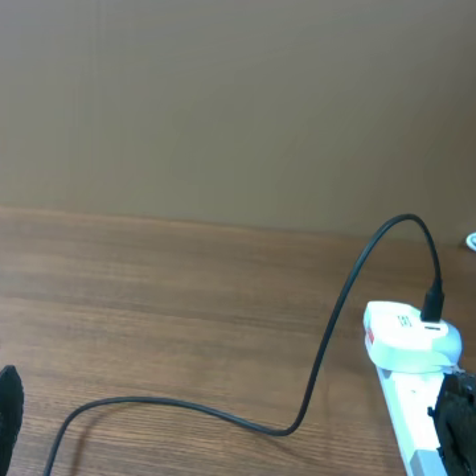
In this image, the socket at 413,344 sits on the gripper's right.
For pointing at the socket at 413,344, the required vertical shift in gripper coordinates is down.
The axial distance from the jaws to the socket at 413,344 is 196mm.
